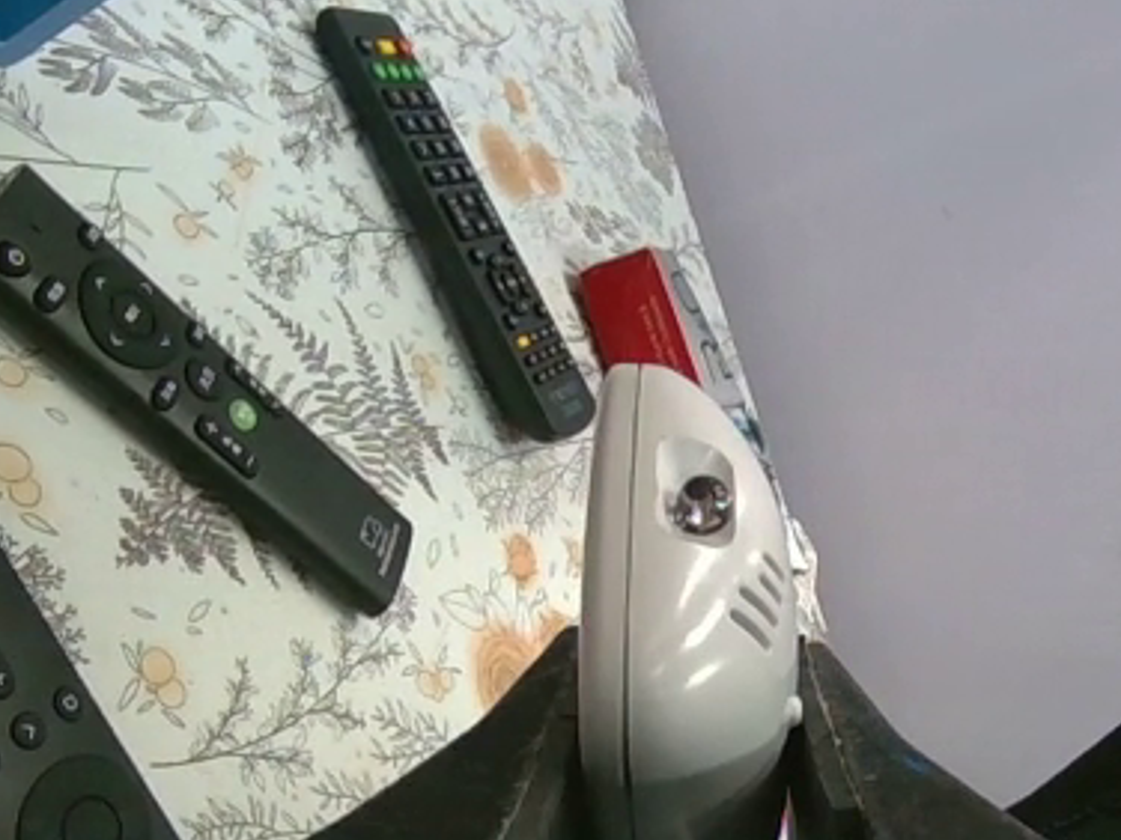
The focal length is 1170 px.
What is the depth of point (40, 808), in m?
0.24
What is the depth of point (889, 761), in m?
0.10
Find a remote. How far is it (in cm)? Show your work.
Pixel: (499, 311)
Edge pixels: (349, 10), (562, 437)
Size in the image = √((562 − 349)² + (437 − 10)²) = 477 px
Physical size ≈ 18.2 cm
Distance from the camera = focal length × physical size ÷ size in the image = 1170 × 18.2 ÷ 477 = 44.6 cm
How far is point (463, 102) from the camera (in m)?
0.54
